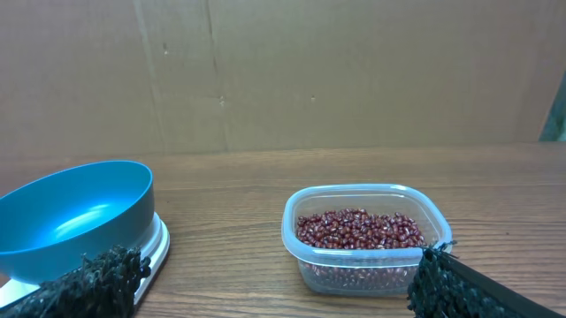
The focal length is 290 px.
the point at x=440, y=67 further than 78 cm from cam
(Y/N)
N
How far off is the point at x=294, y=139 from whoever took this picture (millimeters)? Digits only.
623
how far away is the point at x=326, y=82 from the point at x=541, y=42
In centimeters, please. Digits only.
38.4
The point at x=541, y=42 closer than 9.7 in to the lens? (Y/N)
N
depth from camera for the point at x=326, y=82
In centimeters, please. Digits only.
56.8
